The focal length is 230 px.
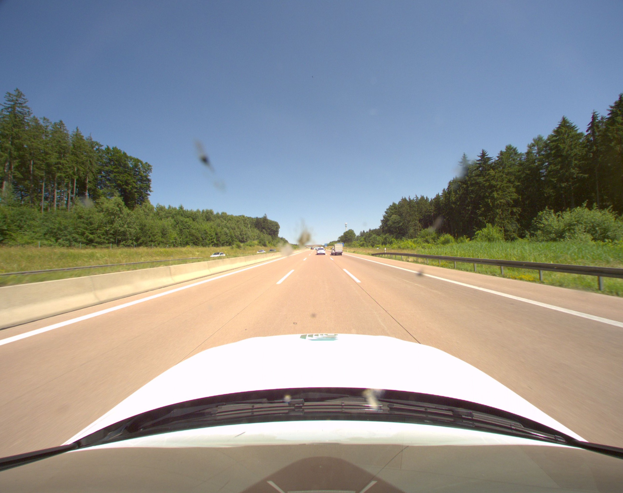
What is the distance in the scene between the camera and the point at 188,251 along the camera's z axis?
54.1 metres

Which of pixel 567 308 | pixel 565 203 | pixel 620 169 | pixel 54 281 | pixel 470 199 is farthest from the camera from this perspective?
pixel 470 199

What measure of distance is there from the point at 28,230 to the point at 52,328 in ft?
155

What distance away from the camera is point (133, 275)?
826cm

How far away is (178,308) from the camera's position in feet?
19.7

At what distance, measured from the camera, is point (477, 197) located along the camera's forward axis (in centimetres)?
6519

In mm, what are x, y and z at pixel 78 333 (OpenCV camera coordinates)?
(-4384, 1602, 4308)

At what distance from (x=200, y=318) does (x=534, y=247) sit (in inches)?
773

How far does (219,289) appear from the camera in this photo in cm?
859

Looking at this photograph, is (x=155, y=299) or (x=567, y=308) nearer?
(x=567, y=308)

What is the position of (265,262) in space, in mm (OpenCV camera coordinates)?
(-5217, 1769, 23983)

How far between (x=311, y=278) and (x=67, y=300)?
8010 millimetres

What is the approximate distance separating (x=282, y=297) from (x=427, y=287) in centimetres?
518

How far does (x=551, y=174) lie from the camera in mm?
57151

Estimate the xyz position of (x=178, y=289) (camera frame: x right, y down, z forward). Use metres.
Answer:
(-5.23, 1.65, 8.89)

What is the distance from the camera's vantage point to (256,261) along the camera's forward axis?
2402cm

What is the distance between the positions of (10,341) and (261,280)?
24.0 feet

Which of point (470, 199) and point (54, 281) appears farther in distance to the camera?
point (470, 199)

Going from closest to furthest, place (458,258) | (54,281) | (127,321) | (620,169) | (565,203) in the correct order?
(127,321), (54,281), (458,258), (620,169), (565,203)

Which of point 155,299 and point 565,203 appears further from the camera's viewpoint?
point 565,203

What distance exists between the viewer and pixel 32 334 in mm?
4280

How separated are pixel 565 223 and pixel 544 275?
21114 mm

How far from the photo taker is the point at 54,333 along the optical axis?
4.29 m
